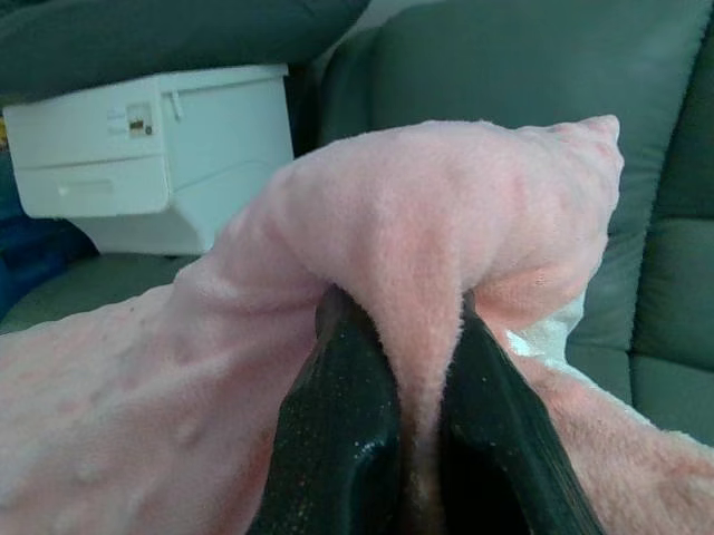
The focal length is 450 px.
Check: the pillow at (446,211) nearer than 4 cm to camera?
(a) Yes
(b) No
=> b
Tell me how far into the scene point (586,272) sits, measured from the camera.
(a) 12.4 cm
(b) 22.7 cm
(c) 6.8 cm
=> a
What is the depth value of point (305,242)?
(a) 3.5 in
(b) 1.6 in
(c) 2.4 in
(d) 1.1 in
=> a
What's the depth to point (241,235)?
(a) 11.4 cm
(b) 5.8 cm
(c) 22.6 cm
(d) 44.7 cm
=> a
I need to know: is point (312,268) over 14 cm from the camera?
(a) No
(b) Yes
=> a
